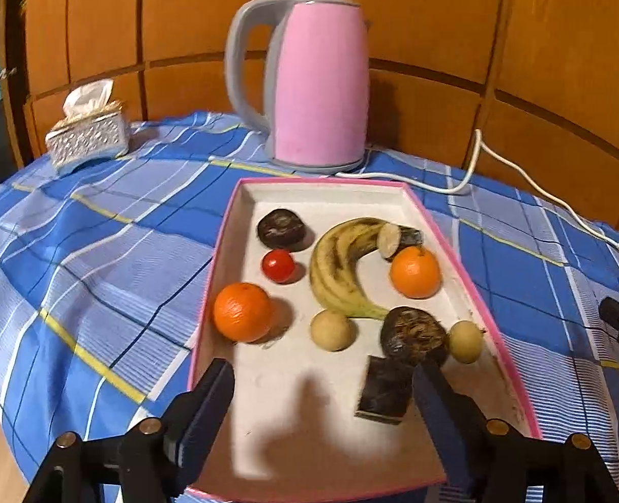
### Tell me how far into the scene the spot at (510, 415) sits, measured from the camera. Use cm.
14.1

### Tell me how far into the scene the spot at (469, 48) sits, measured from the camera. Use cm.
38.9

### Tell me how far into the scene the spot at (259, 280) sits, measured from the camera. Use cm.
24.4

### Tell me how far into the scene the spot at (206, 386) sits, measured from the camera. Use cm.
8.9

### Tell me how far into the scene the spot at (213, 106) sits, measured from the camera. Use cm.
62.7

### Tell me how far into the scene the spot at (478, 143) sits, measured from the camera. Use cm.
37.5

